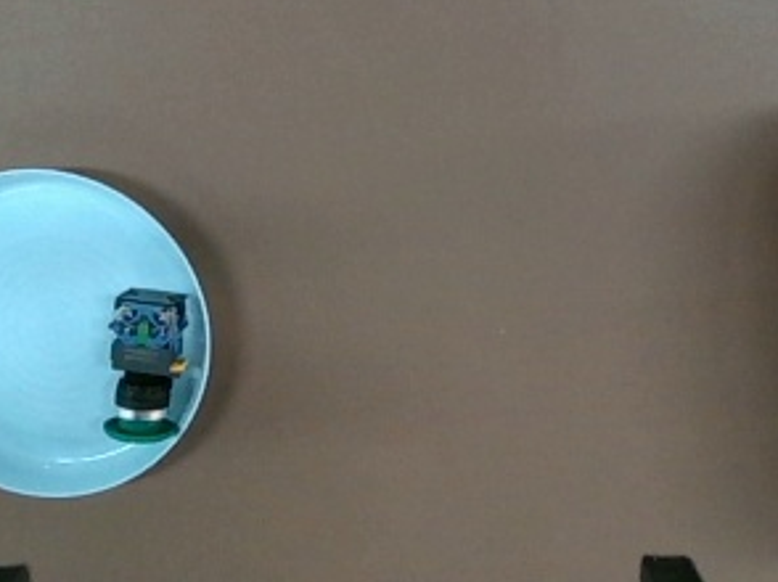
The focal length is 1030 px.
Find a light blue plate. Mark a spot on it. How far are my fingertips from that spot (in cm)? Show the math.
Where the fingertips would meet: at (343, 579), depth ≈ 16.4 cm
Light blue plate: at (3, 284), depth ≈ 57.1 cm
Forward = object depth - fingertip depth = 57.1 - 16.4 = 40.7 cm
Right of the fingertips ≈ -21.5 cm
Down from the fingertips ≈ -1.0 cm
Straight-line distance = √(forward² + right² + down²) = √(40.7² + (-21.5)² + (-1.0)²) = 46.0 cm
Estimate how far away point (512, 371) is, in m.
0.563
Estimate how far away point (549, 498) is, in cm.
57.2
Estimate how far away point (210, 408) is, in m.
0.577
